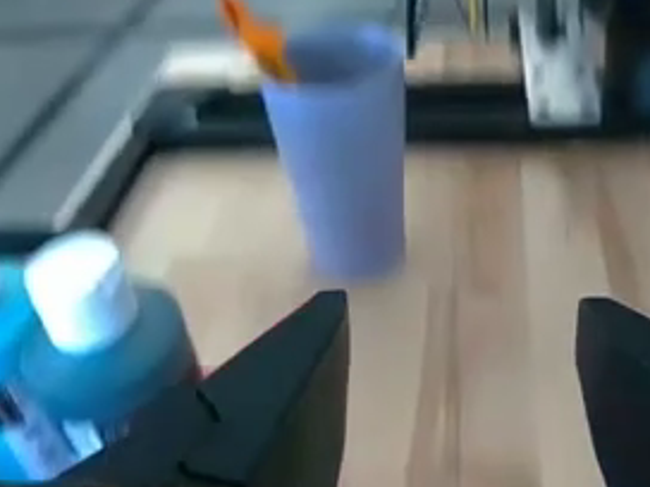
Which is farther from the spot the photo was taken from, pixel x=29, y=173 or pixel x=44, y=94?
pixel x=44, y=94

How far does pixel x=433, y=56 lie from the point of view of this shot in meters? Digits only.
0.65

What distance separates pixel x=378, y=328 from the camera in meters? Digits only.
0.42

Checking: how far is pixel x=393, y=206 from my camera right now in meters? Digits only.
0.44

Tell me the distance between pixel x=393, y=206 and pixel x=433, y=56. Give it in meters. Digits only.
0.26

Figure out whether pixel x=433, y=125 or pixel x=144, y=459 is nearer the camera.
pixel x=144, y=459

